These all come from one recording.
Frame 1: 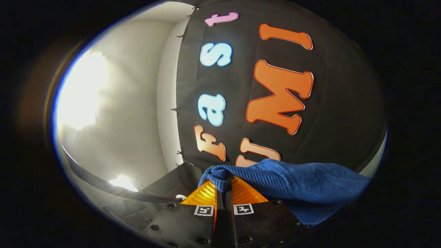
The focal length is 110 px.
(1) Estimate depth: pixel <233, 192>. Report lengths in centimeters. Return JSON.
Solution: {"answer_cm": 10}
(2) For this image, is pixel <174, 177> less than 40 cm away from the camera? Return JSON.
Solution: {"answer": false}
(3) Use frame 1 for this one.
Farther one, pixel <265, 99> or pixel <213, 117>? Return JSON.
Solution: {"answer": "pixel <213, 117>"}
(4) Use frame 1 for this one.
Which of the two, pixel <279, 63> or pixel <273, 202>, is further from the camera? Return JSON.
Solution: {"answer": "pixel <279, 63>"}
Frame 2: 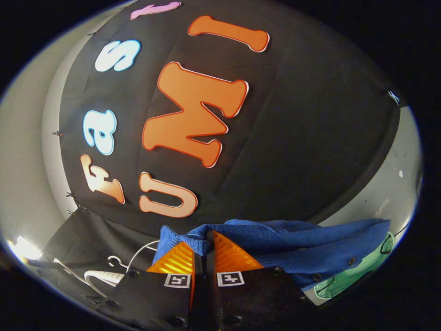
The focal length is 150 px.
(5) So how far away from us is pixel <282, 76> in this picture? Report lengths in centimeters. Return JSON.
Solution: {"answer_cm": 40}
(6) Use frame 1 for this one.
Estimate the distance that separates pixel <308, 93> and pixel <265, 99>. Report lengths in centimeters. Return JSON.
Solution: {"answer_cm": 24}
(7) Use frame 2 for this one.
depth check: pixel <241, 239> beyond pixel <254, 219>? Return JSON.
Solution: {"answer": false}
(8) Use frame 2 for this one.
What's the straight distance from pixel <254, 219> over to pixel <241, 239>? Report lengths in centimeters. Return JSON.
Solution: {"answer_cm": 69}
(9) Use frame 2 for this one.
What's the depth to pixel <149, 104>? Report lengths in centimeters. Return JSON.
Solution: {"answer_cm": 44}
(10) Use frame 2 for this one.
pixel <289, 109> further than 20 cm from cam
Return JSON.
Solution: {"answer": true}
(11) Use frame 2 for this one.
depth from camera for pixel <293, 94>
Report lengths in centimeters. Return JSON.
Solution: {"answer_cm": 43}
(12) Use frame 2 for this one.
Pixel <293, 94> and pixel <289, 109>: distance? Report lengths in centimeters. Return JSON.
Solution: {"answer_cm": 7}
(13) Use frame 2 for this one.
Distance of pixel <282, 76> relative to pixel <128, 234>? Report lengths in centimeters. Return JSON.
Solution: {"answer_cm": 131}
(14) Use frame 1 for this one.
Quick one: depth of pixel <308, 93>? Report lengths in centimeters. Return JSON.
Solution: {"answer_cm": 39}
